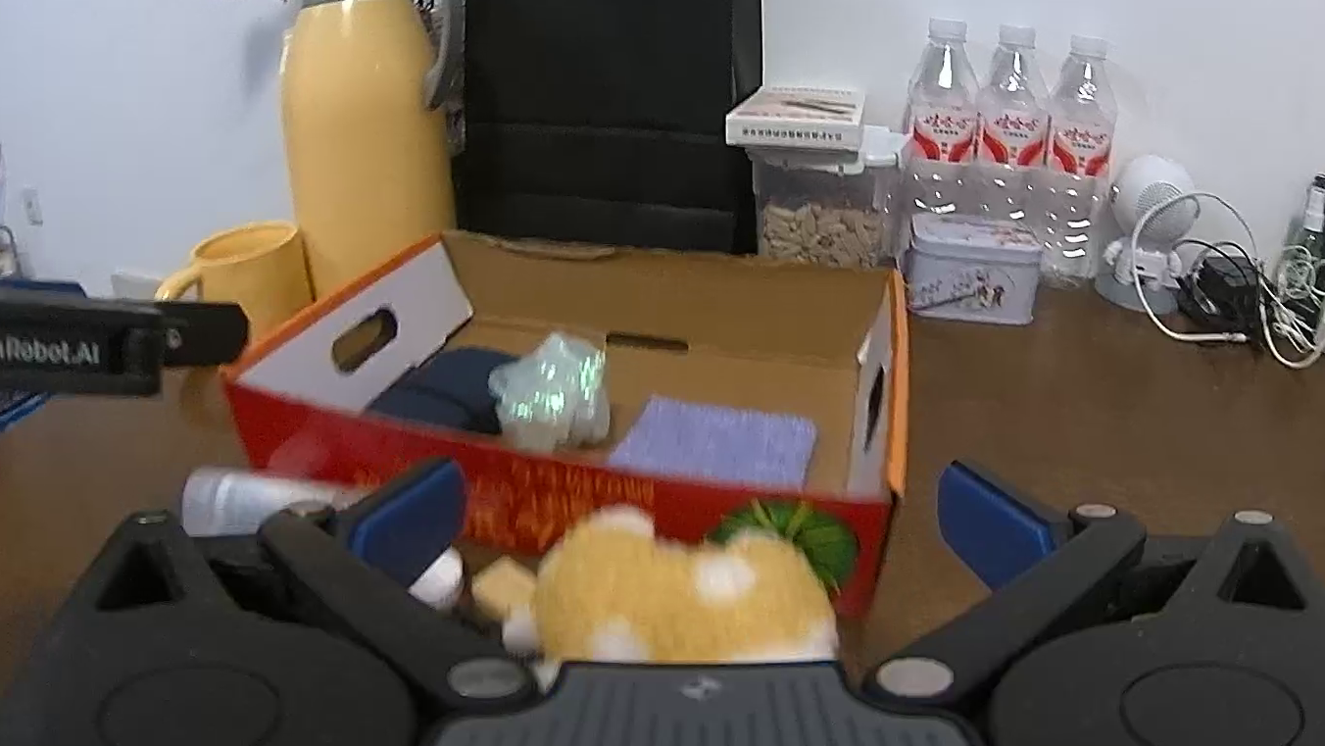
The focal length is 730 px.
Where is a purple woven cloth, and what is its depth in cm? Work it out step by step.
Pixel: (678, 440)
Opposite edges: (628, 432), (809, 456)
Size in pixels = √((809 − 628)² + (456 − 432)²) = 183 px
Real size ≈ 9.8 cm
Depth = focal length × real size / size in pixels = 730 × 9.8 / 183 = 39.1 cm
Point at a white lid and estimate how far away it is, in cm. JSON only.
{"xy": [939, 236], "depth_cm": 53.9}
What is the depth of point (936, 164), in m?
0.590
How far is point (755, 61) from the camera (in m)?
0.600
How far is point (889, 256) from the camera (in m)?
0.578
